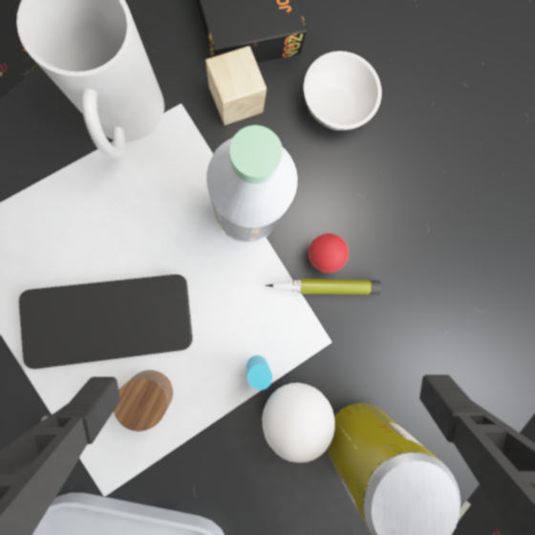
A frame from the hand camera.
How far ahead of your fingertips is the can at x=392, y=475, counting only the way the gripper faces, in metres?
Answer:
0.096 metres
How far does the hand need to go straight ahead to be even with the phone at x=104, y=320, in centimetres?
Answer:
20.3 centimetres
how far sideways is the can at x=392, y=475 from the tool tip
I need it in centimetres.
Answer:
right 8.9 centimetres
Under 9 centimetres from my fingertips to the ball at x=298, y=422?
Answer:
no
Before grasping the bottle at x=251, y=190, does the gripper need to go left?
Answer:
yes
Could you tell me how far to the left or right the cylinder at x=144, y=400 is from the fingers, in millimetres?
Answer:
left 112 millimetres
